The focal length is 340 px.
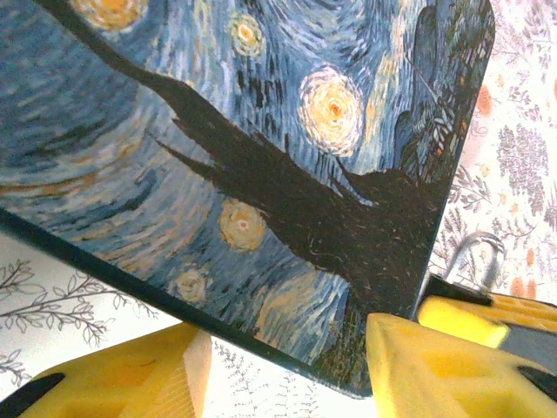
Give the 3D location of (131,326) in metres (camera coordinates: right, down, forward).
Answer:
(-0.056, 0.044, 0.127)

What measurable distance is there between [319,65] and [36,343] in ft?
0.405

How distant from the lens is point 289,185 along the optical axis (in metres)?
0.082

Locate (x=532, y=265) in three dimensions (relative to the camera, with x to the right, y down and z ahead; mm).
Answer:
(281, 62, 375)

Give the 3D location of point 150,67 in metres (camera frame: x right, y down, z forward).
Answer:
(-0.025, -0.027, 0.065)

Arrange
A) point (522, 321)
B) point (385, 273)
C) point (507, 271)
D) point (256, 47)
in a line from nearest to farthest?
point (256, 47), point (385, 273), point (522, 321), point (507, 271)

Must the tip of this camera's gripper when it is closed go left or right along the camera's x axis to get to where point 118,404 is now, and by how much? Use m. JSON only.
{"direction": "left", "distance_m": 0.030}

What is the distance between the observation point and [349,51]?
9.7 centimetres

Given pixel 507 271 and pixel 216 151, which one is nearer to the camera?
pixel 216 151

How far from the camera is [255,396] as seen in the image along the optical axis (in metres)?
0.158

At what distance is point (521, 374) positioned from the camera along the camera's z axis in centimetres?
6.0

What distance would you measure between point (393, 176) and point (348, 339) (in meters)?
0.050

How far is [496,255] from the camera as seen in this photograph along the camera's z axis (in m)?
0.320

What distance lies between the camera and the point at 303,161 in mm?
84

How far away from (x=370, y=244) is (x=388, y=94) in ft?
0.159

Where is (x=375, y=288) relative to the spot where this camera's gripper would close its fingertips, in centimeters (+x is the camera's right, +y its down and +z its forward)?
(2.5, -1.2, 0.4)

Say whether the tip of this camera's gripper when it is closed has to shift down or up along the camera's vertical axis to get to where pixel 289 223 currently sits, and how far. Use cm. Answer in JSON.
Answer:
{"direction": "up", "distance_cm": 3.1}

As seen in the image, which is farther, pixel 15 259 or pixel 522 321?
pixel 522 321

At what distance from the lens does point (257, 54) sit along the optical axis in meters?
0.078

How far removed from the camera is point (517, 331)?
0.461ft

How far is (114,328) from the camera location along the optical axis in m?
0.123

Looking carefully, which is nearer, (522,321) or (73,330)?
(73,330)

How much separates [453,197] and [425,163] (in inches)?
7.27

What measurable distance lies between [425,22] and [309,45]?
62 mm

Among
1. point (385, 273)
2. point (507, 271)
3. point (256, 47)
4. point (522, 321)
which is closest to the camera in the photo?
point (256, 47)

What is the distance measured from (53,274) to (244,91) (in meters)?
0.092

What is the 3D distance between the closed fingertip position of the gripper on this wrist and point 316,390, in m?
0.107
